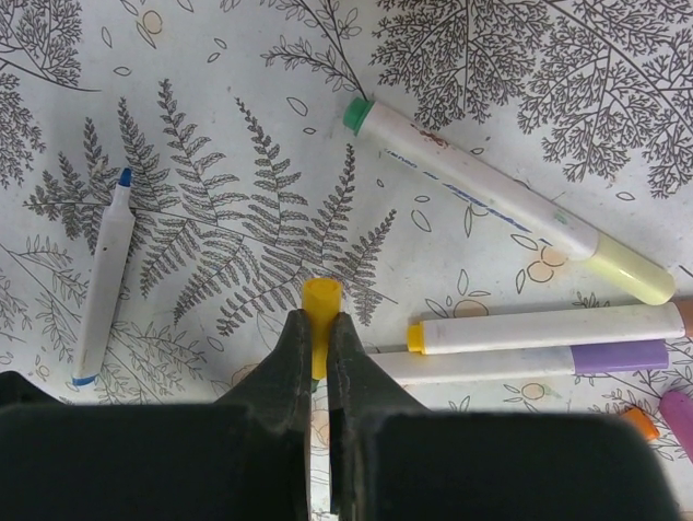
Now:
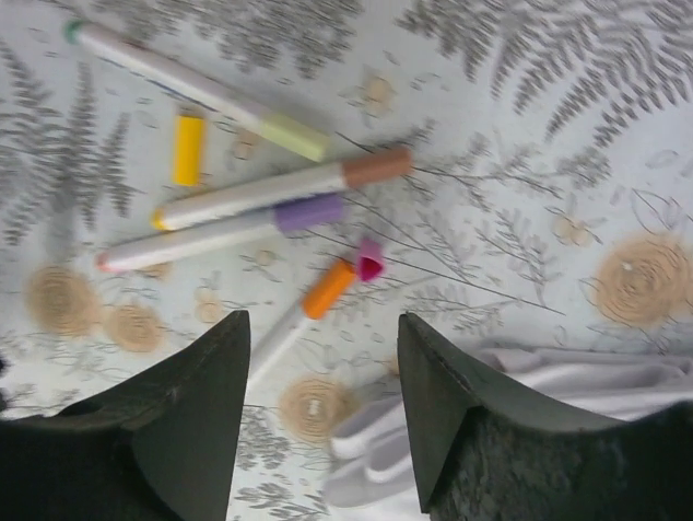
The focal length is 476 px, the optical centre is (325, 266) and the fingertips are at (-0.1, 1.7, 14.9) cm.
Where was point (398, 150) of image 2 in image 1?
out of view
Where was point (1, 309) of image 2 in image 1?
[198, 393]
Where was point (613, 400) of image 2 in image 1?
out of view
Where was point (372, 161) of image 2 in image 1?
out of view
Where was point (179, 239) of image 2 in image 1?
[435, 366]
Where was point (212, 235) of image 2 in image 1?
[482, 369]
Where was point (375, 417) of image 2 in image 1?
out of view
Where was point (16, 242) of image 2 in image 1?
[228, 332]
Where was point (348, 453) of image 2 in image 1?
out of view
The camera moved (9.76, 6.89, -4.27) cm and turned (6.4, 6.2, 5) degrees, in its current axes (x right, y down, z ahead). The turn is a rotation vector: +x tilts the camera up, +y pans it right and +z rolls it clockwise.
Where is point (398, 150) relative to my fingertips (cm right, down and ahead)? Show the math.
Same point in image 1: out of view, so can't triangulate
Estimated depth: about 20.8 cm
Right of the camera = (x - centre x) * depth / focal length = (398 - 325) * 20.8 / 476 = 3.2 cm
Down from the camera = (y - centre y) * depth / focal length = (150 - 266) * 20.8 / 476 = -5.1 cm
From the fingertips = (right, down, depth) - fingertips = (3.2, -5.1, 20.8) - (-0.1, 1.7, 14.9) = (3.3, -6.8, 5.9) cm
Between the fingers? no
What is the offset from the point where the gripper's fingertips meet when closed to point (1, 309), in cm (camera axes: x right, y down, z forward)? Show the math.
Same point in image 1: (198, 393)
Lens distortion: small
With the camera's turn undone = (198, 393) rotated by (-6.4, -6.2, -5) degrees = (150, 472)
Shift in y = 472 - 309 = 163 px
Pixels from centre = 472 - 266 = 206 px
Depth = (focal length * move down - pixels from centre * move ahead) / shift = (476 * 6.89 - 206 * (-4.27)) / 163 = (3279.64 - (-879.62)) / 163 = 4159.26 / 163 = 25.5 cm
Right of the camera: about -17.6 cm
Down from the camera: about 2.3 cm
From the fingertips = (right, down, depth) - fingertips = (-17.6, 2.3, 25.5) - (-0.1, 1.7, 14.9) = (-17.5, 0.6, 10.6) cm
Between the fingers? no
